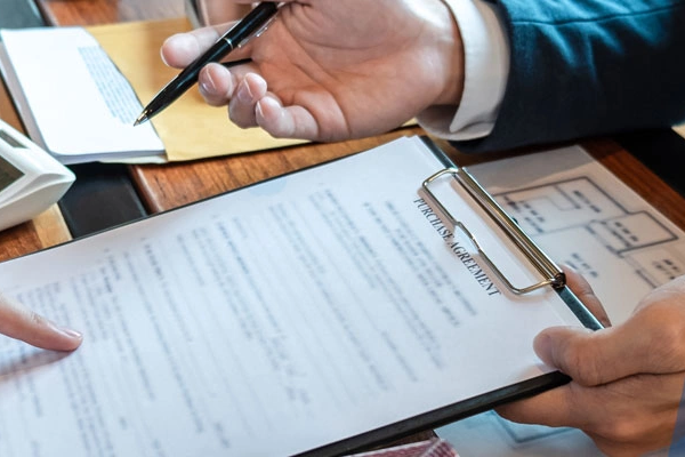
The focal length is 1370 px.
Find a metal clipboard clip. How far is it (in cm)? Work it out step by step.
Position in the image: (517, 240)
Opposite edges: (435, 174), (602, 328)
Span in the image = √((602 − 435)² + (328 − 174)²) = 227 px
True span ≈ 10.7 cm
Distance = focal length × true span / span in the image = 1370 × 10.7 / 227 = 64.6 cm
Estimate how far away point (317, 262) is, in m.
0.672
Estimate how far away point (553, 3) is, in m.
0.849
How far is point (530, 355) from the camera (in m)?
0.593
